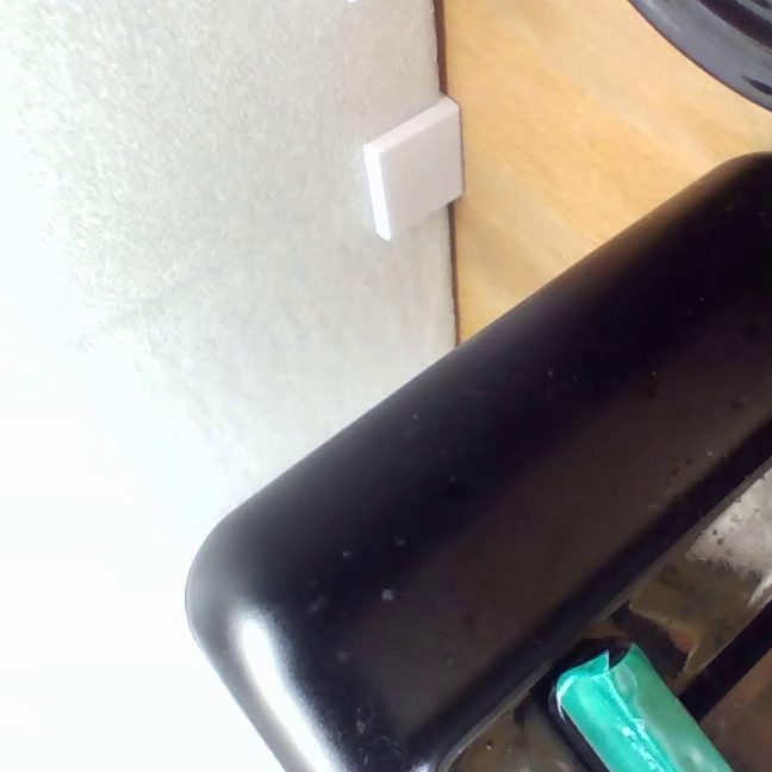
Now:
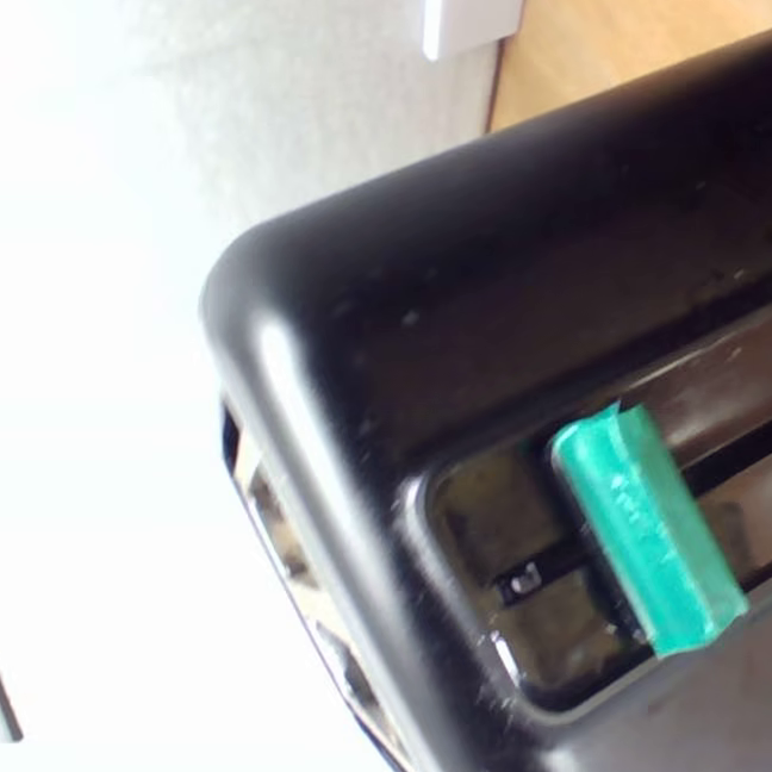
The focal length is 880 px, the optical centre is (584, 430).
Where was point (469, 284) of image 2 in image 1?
[443, 517]
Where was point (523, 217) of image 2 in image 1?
[484, 436]
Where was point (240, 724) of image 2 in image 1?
out of view
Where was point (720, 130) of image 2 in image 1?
[660, 304]
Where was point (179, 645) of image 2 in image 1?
out of view
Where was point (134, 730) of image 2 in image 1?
out of view
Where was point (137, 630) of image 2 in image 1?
out of view
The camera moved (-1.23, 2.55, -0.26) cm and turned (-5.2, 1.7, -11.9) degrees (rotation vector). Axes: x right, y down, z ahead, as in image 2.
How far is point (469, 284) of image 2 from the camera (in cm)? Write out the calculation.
Same point in image 1: (443, 517)
Lens distortion: small
Corrected for the turn = (443, 517) rotated by (5.2, -1.7, 11.9) degrees = (410, 404)
Disparity in y = 404 − 284 = 120 px
Pixels from centre = 404 − 430 = -26 px
Depth = (focal length × move down − pixels from centre × move ahead) ÷ disparity = (880 × 2.55 − (-26) × (-0.26)) ÷ 120 = (2244 − 6.76) ÷ 120 = 2237.24 ÷ 120 = 18.6 cm
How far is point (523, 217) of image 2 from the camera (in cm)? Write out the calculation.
Same point in image 1: (484, 436)
Lens distortion: small
Corrected for the turn = (484, 436) rotated by (5.2, -1.7, 11.9) degrees = (466, 333)
Disparity in y = 333 − 217 = 116 px
Pixels from centre = 333 − 430 = -97 px
Depth = (focal length × move down − pixels from centre × move ahead) ÷ disparity = (880 × 2.55 − (-97) × (-0.26)) ÷ 116 = (2244 − 25.22) ÷ 116 = 2218.78 ÷ 116 = 19.1 cm
